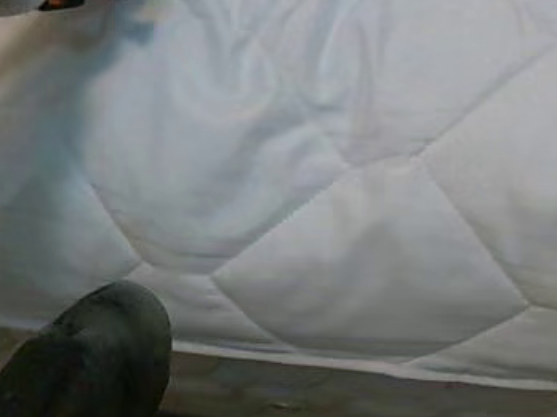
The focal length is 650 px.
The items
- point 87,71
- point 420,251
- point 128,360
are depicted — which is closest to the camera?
point 128,360

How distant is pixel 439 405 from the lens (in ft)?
1.315

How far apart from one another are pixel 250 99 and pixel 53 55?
11.2 cm

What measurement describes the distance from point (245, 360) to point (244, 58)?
16.9cm

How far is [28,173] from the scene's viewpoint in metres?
0.349

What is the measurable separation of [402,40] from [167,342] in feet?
0.824

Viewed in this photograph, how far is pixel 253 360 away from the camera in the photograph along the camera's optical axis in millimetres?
373

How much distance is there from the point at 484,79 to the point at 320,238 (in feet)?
0.352

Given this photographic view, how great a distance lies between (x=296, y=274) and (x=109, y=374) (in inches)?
9.66

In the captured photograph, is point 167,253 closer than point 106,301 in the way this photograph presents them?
No

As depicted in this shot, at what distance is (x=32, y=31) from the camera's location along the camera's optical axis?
366 mm

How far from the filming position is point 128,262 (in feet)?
1.123

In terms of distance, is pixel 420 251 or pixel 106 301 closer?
pixel 106 301

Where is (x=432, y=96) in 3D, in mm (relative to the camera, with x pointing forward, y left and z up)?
(305, -73, 52)

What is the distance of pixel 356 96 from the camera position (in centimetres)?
31.4

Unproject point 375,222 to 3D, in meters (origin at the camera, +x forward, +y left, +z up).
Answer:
(0.305, -0.046, -0.007)

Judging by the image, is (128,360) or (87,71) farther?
(87,71)

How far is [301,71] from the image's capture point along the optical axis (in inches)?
12.76

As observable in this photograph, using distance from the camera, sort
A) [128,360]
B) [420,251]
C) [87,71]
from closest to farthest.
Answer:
[128,360] → [420,251] → [87,71]

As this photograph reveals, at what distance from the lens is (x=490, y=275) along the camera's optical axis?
0.979 ft

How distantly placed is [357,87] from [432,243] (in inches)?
3.28

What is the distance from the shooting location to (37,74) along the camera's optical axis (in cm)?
35.7

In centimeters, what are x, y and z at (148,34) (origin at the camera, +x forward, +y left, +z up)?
(35.2, 6.7, 9.0)
